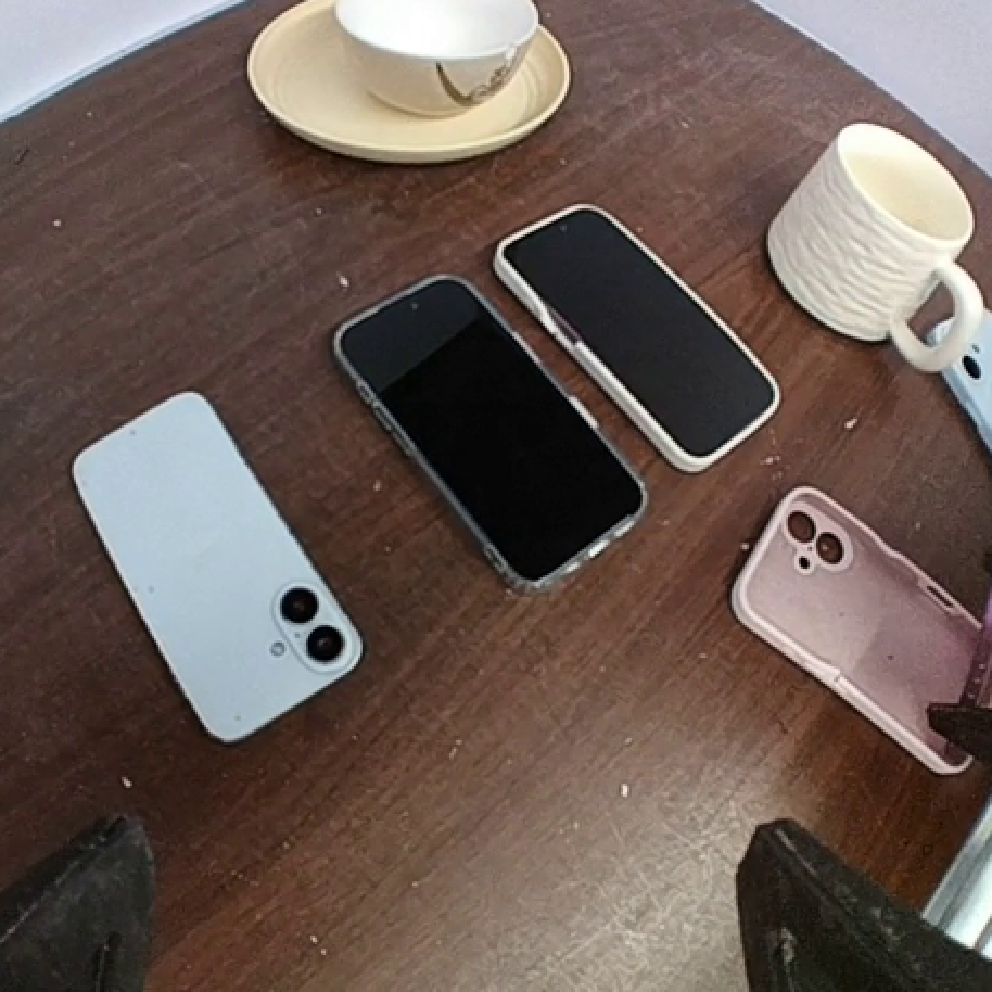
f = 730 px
Where would you grab the phone case near (207, 556), its right or left side, to pull it out toward the nearest side edge of the image? Left
To get the phone case near (207, 556) more centred, should the arm rotate the camera a bit left? Yes
Which way, left or right, should a helper shove the white mug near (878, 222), as seen by the camera, so the gap between it and the gripper shrinks? Left
From the camera's perspective, if the gripper moves sideways to knock the white mug aside, is the gripper side farthest from the white mug its left or right? Left
